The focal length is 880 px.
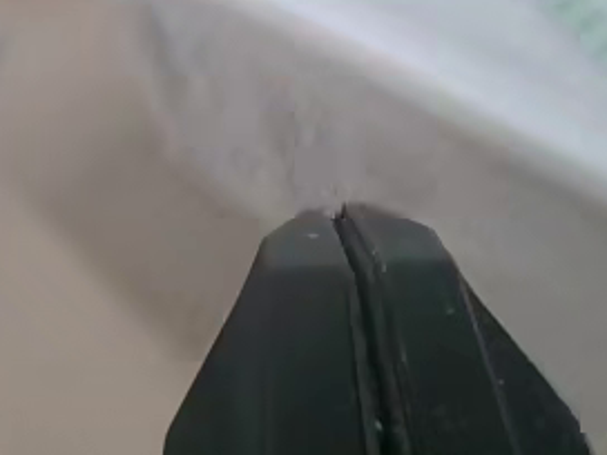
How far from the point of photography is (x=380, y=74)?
0.14 metres

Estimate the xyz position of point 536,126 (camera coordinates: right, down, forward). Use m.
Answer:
(0.032, -0.014, 0.121)

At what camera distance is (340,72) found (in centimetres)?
14.4

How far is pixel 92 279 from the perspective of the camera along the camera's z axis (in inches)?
9.47

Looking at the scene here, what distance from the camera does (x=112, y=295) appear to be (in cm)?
23.6

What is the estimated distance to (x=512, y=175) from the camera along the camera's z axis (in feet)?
0.41

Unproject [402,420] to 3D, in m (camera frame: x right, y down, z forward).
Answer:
(0.007, 0.013, 0.062)

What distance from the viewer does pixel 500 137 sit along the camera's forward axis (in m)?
0.12

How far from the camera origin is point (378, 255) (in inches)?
3.05

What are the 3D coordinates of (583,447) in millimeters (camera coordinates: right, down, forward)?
(20, 16, 64)

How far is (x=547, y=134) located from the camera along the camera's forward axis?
0.12m

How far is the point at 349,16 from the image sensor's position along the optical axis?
0.480 feet
